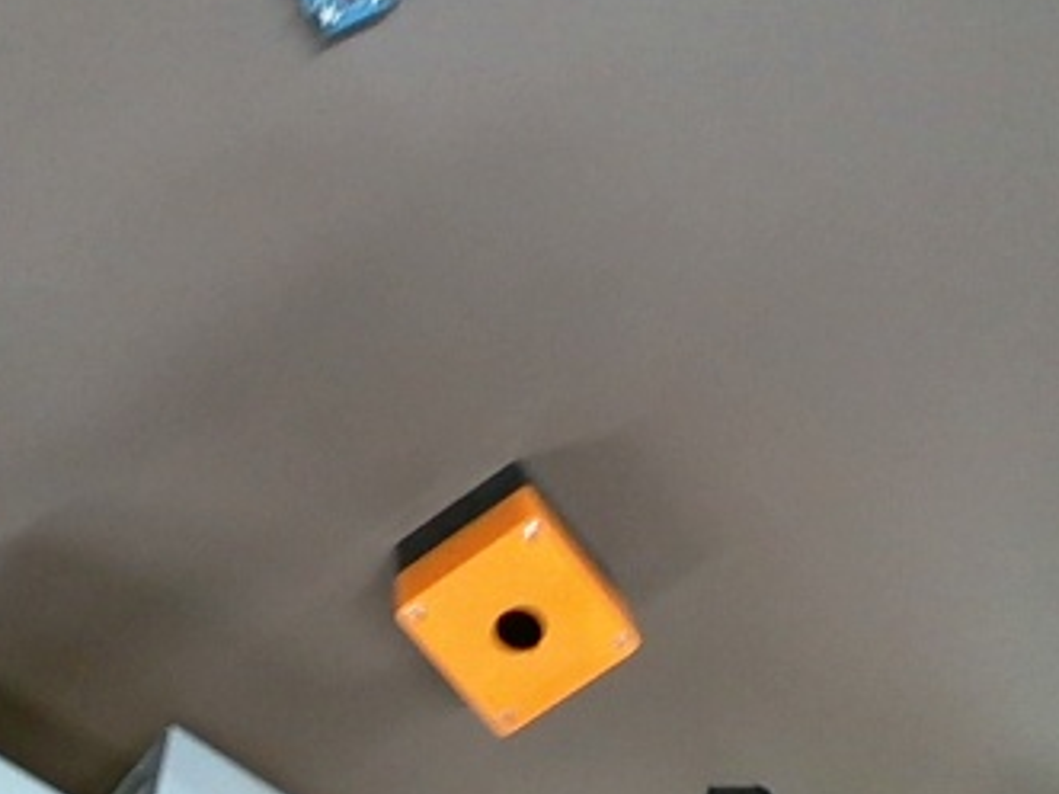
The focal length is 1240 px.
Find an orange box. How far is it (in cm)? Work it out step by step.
Pixel: (503, 600)
Edge pixels: (439, 517), (572, 693)
Size in the image = √((572 − 439)² + (693 − 517)²) = 221 px
Physical size ≈ 9.8 cm
Distance = focal length × physical size / size in the image = 1240 × 9.8 / 221 = 55.0 cm
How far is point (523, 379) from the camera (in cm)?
54.9
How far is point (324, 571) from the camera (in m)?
0.572
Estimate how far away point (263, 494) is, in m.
0.560
